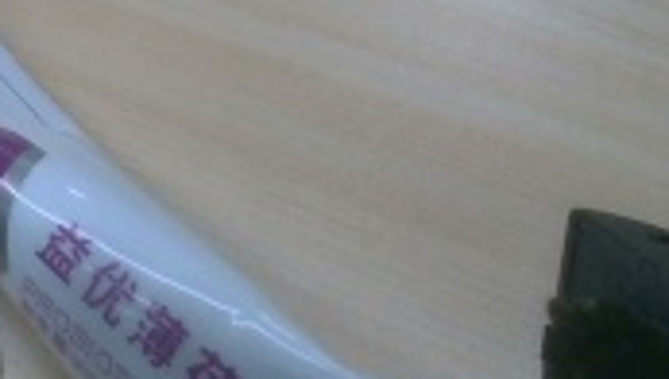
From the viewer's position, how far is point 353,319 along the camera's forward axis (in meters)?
0.15

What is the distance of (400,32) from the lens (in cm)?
19.4

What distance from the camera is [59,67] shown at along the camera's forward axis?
0.607 ft

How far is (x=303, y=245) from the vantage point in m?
0.16

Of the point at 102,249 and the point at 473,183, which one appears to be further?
the point at 473,183

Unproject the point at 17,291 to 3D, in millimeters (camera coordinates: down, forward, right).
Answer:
(16, 128, -50)

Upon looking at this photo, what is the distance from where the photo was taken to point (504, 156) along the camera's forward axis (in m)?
0.18

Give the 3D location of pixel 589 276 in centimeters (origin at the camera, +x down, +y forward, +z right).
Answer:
(0.9, 9.5, 2.6)

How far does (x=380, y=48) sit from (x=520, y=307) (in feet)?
0.22

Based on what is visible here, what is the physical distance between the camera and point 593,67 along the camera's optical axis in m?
0.19

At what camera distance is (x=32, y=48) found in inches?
7.39

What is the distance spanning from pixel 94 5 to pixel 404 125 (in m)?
0.08

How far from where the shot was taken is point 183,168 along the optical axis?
0.559ft

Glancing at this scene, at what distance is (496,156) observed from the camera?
17.6cm

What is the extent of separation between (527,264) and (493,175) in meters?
0.02

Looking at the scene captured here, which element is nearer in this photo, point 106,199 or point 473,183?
point 106,199

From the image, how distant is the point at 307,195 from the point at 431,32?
0.169ft

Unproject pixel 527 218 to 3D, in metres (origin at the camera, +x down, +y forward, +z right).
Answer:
(0.006, 0.168, 0.036)

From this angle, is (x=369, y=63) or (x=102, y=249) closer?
(x=102, y=249)

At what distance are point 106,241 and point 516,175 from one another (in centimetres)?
8.6

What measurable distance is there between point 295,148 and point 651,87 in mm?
75
